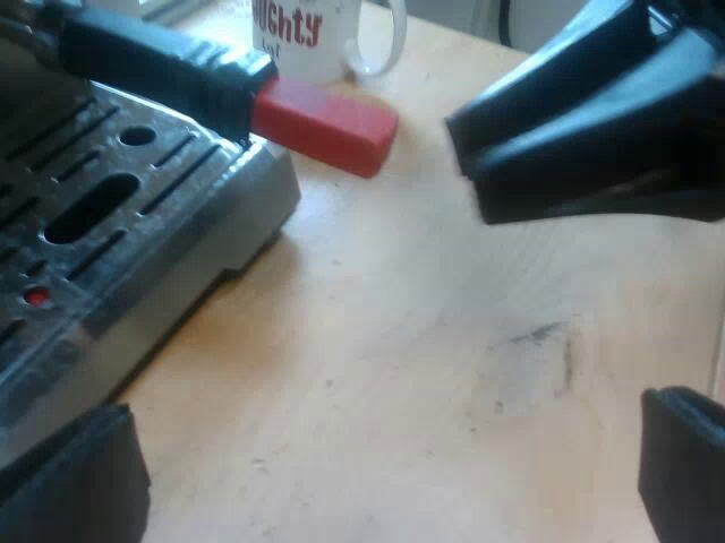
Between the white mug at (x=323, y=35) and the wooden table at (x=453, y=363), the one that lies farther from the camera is the white mug.
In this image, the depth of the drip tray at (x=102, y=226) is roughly 31.2 cm.
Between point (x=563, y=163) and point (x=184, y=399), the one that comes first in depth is point (x=563, y=163).
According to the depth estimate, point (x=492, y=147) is 21.3 cm from the camera.
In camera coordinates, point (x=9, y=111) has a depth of 35.3 cm.
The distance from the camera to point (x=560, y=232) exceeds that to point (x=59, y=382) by 17.1 cm.
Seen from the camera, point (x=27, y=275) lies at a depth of 28.6 cm.
